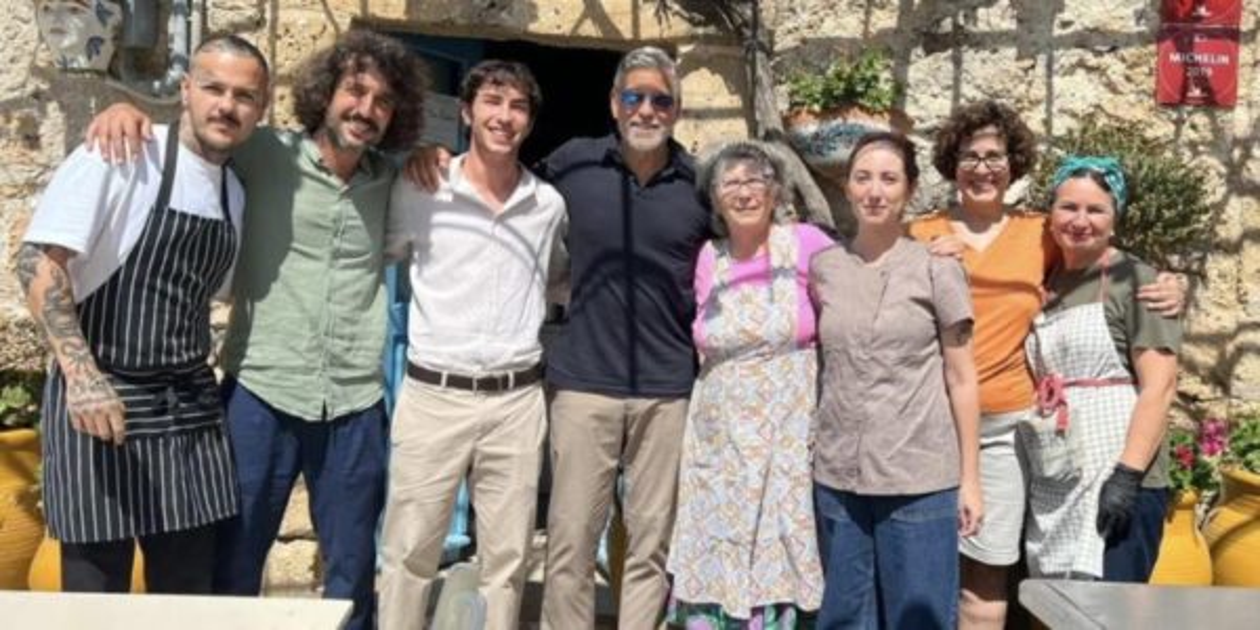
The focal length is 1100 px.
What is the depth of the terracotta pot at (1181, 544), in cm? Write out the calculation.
Edge pixels: (1185, 491), (1181, 585)
Physical size ≈ 32.7 cm
Size in the image = sqrt((1185 - 1181)^2 + (585 - 491)^2) = 94 px
Depth = focal length * physical size / size in the image = 1100 * 32.7 / 94 = 382.7 cm
